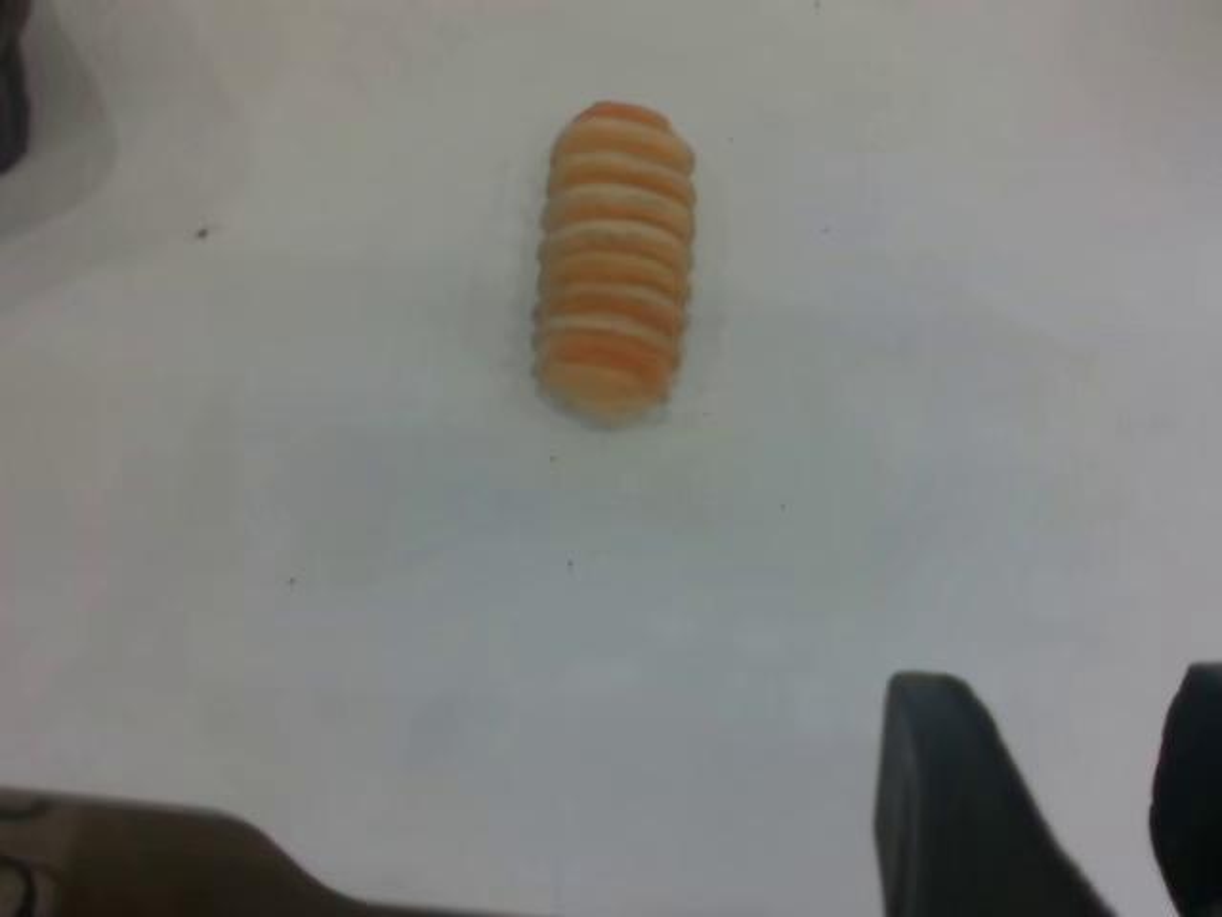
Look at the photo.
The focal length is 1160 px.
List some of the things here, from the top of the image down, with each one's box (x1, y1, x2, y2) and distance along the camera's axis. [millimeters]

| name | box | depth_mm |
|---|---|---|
| orange ridged bread roll | [535, 101, 695, 422] | 470 |
| brown object | [0, 791, 447, 917] | 397 |

